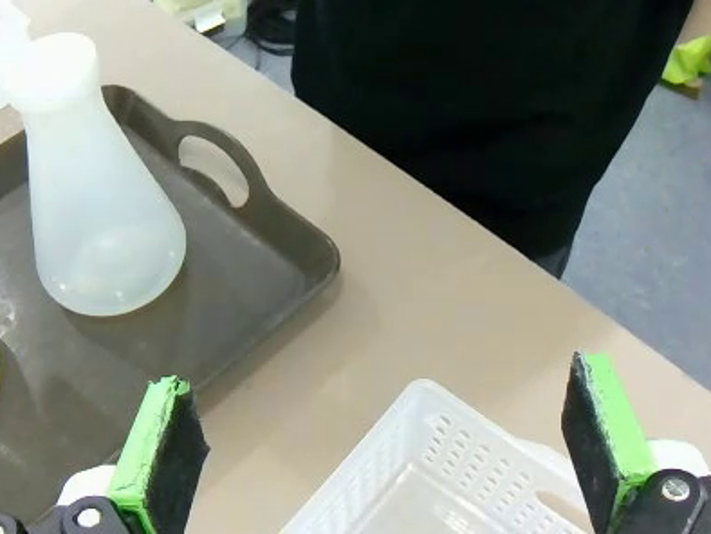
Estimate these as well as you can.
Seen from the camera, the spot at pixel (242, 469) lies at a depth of 14.0 in.
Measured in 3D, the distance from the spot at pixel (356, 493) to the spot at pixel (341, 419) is 2.9 in.
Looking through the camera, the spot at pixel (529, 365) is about 15.8 in away.
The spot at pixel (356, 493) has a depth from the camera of 12.1 in.
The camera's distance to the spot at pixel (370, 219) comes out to 18.4 in.
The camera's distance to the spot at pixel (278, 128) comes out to 20.5 in.
